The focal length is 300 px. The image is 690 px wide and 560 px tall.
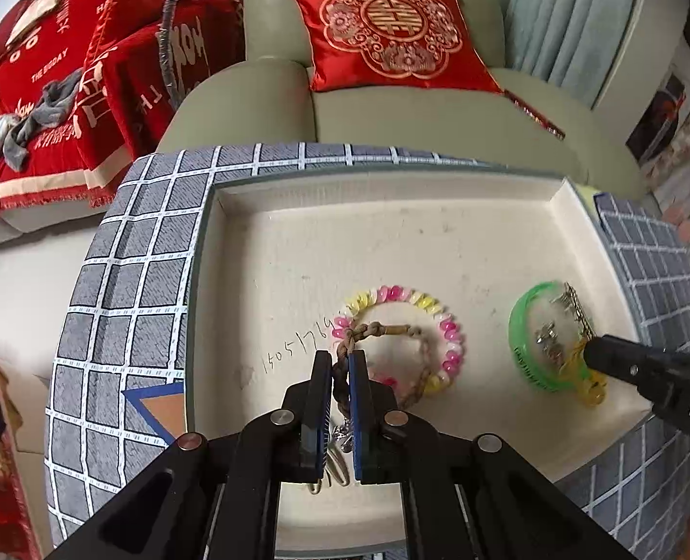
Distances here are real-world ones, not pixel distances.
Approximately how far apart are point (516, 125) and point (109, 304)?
0.637 m

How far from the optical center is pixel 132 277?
0.182 metres

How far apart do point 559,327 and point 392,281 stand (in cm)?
12.3

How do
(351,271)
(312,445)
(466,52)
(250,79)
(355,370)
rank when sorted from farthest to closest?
1. (466,52)
2. (250,79)
3. (351,271)
4. (355,370)
5. (312,445)

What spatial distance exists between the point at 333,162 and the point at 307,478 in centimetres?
22.4

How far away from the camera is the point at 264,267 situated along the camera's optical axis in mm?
184

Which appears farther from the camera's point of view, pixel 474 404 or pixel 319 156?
pixel 319 156

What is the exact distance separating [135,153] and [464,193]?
2.104 feet

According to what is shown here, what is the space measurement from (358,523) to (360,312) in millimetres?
120

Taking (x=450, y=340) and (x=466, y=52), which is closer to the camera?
(x=450, y=340)

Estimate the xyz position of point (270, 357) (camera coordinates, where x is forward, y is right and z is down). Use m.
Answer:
(0.157, -0.041, 0.042)

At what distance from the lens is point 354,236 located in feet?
0.645

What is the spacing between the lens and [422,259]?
0.190 meters

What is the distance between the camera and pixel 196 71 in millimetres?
635

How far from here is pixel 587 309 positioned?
0.583ft

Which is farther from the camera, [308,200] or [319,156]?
[319,156]

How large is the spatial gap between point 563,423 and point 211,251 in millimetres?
251

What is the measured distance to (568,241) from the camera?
0.208 m

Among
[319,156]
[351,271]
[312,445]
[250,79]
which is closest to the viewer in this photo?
[312,445]

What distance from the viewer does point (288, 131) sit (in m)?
0.371

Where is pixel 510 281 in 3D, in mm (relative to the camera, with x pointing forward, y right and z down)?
(185, 114, 1)

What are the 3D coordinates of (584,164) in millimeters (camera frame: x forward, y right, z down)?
(400, 457, -222)

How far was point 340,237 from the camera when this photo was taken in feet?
0.644
